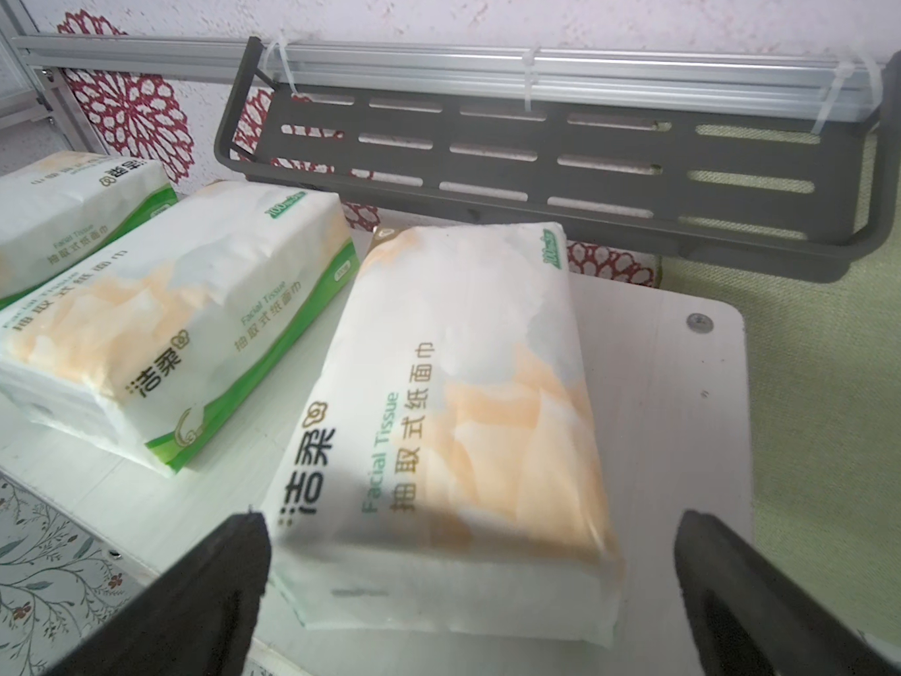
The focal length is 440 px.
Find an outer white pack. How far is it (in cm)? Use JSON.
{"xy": [434, 508], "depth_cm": 10.3}
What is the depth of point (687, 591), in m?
0.09
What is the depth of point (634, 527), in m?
0.15
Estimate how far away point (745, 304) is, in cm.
30.2
